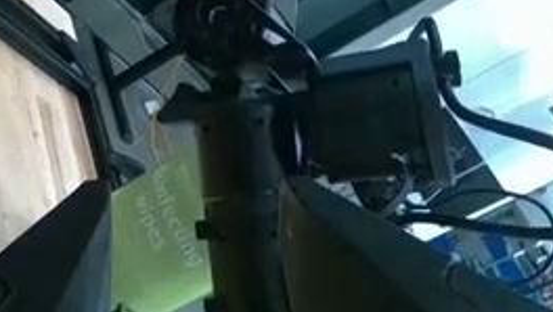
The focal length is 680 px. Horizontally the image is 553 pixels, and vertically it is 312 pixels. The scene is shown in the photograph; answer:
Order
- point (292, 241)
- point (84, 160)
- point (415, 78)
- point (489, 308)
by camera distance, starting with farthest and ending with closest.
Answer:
1. point (84, 160)
2. point (415, 78)
3. point (292, 241)
4. point (489, 308)

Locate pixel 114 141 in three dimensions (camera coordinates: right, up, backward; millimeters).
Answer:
(-194, 17, -797)

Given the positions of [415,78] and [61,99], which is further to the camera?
[61,99]

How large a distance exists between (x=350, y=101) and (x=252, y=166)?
0.061m

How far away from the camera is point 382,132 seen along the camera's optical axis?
1.165 ft

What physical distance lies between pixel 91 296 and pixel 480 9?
4786mm

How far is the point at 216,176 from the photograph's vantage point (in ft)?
1.207

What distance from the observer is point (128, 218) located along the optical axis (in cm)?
50.4

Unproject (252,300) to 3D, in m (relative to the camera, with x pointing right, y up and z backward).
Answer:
(-0.014, -0.073, -0.360)

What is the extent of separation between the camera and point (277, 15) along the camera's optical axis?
1.276ft

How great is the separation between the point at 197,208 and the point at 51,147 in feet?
0.884

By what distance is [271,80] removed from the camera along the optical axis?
376 millimetres

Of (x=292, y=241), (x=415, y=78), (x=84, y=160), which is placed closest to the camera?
(x=292, y=241)

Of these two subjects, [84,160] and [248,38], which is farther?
[84,160]

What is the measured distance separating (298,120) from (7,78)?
1.370 feet

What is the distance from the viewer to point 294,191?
105 mm

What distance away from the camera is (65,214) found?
3.43 inches

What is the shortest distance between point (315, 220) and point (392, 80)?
0.274 meters

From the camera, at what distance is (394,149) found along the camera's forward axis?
0.355 m

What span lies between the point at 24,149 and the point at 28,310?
1.997 feet

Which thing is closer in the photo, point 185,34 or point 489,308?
point 489,308

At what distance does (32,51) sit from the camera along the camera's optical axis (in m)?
0.736

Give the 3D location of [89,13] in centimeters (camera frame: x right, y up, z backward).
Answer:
(-111.1, 84.5, -387.3)
